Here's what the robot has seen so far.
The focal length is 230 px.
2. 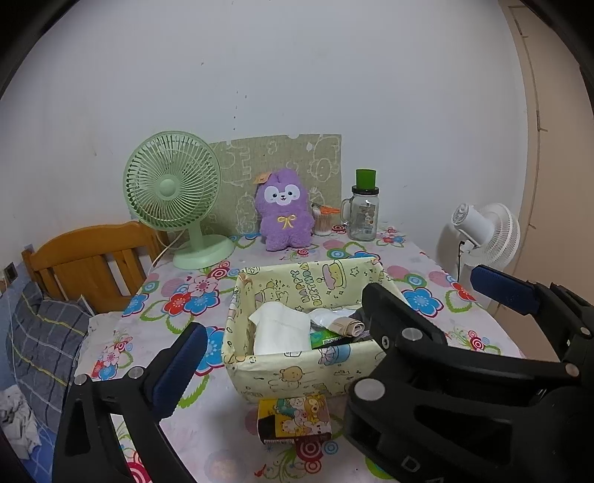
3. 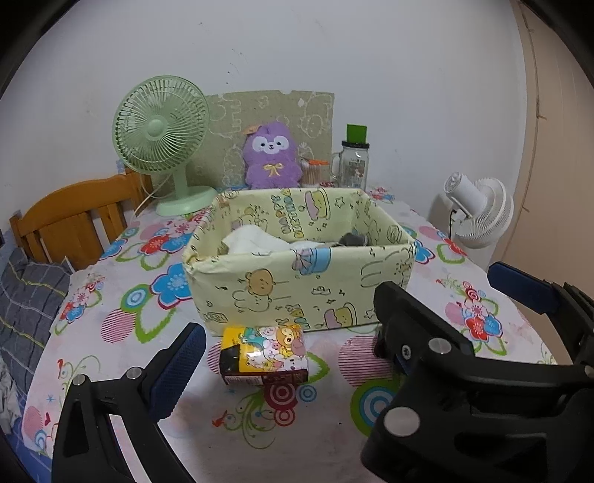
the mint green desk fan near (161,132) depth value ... 32 cm.
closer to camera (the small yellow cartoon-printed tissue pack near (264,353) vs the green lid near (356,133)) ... The small yellow cartoon-printed tissue pack.
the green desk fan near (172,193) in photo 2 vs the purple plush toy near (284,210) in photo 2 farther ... The purple plush toy.
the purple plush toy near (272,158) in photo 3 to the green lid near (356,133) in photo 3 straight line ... 21 cm.
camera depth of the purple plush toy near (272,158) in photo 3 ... 50 cm.
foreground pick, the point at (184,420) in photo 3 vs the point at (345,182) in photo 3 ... The point at (184,420) in photo 3.
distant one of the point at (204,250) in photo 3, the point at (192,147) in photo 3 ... The point at (192,147) in photo 3.
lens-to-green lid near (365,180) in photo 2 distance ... 52 cm.
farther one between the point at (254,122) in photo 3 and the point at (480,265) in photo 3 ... The point at (480,265) in photo 3.
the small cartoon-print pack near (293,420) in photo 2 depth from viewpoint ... 19 cm.
